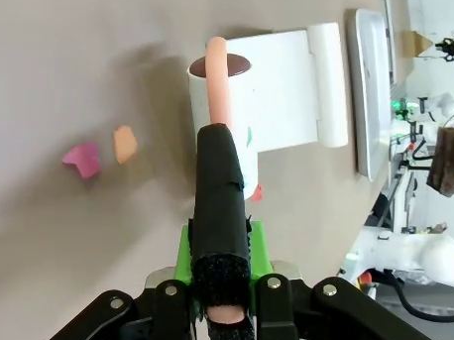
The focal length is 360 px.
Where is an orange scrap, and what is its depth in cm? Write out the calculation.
Pixel: (125, 144)
Edges: (123, 126), (127, 159)
Span in pixels = sqrt((127 - 123)**2 + (159 - 126)**2) = 33 px
Real span ~ 2.2 cm
Depth = focal length * real span / span in pixels = 360 * 2.2 / 33 = 24.0 cm
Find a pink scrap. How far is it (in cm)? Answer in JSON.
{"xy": [82, 159], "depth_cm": 20.2}
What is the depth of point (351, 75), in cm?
64.6
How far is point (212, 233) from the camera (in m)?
0.121
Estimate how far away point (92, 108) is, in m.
0.205
